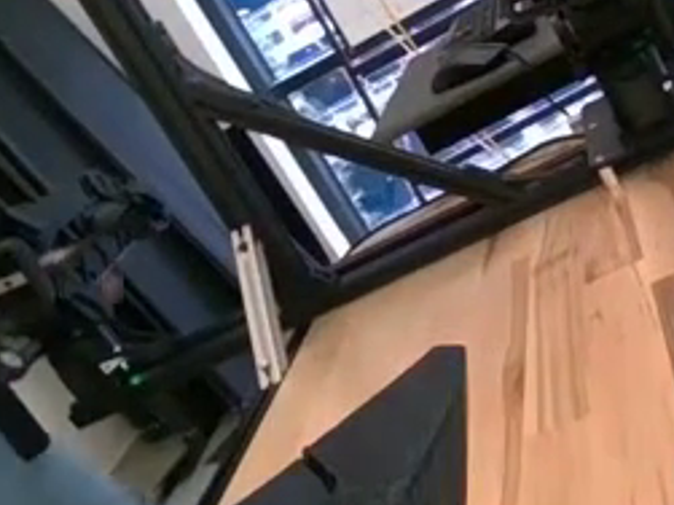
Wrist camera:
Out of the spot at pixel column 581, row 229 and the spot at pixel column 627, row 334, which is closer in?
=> the spot at pixel column 627, row 334
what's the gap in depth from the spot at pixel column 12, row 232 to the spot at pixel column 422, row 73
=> 49.2 cm
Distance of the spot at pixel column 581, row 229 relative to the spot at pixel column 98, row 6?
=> 43.6 cm
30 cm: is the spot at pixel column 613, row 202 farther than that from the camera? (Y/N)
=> Y
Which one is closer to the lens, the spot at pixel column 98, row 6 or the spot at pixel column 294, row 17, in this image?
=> the spot at pixel column 98, row 6
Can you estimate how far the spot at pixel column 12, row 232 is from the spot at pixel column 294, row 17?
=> 295.9 cm
